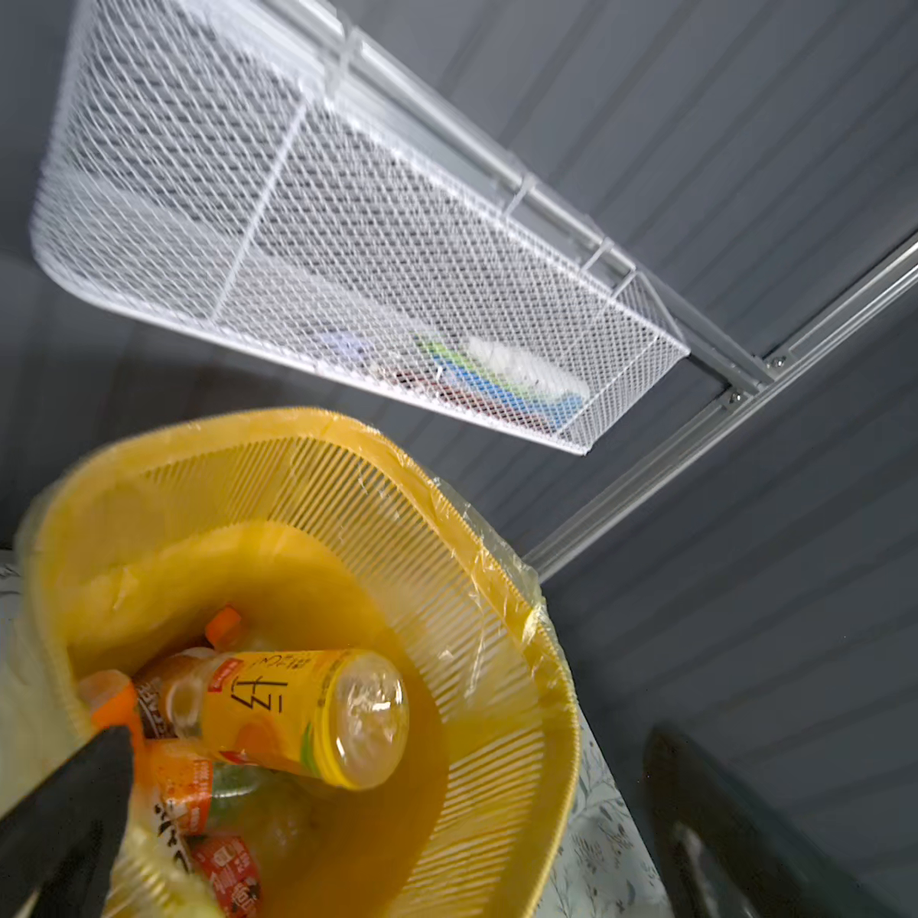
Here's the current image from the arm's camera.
lateral correction for the yellow-label bottle at pixel (x=301, y=720): Left
the yellow-label bottle at pixel (x=301, y=720) depth along approach from fingertips: 6 inches
